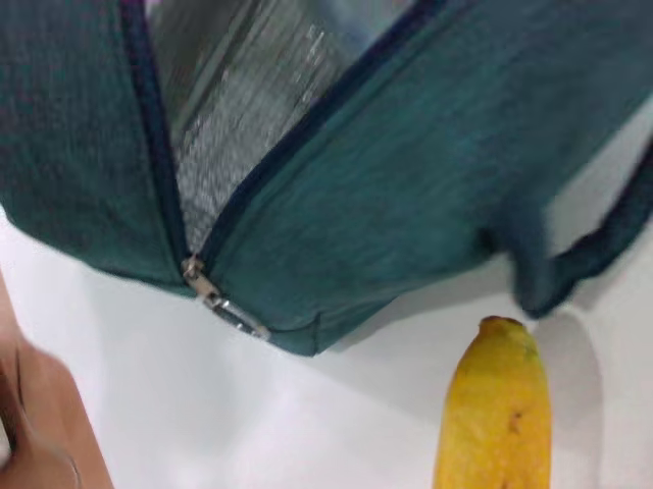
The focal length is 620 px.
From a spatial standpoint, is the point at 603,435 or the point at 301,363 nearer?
the point at 603,435

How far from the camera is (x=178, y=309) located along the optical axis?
1.185 feet

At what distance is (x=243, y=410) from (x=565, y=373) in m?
0.17

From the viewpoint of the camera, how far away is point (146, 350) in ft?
1.20

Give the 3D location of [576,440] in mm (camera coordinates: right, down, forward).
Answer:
(96, 77, 247)

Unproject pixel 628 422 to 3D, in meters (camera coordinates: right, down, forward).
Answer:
(0.114, 0.068, 0.242)

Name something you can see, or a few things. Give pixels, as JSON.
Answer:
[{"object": "banana", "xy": [495, 418]}, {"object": "bag", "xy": [429, 173]}]

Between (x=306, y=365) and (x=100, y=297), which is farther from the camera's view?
(x=100, y=297)

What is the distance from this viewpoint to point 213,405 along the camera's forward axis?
338 mm

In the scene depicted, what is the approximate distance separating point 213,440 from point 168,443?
2.9cm

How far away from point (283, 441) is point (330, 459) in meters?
0.03

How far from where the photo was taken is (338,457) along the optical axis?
0.986 ft

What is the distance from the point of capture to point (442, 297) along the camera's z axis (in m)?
0.29

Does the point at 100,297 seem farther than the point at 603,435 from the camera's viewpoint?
Yes

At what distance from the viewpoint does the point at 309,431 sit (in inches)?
12.28

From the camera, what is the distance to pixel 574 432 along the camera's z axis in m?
0.25

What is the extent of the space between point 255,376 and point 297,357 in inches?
1.13

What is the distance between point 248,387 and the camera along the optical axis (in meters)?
0.33
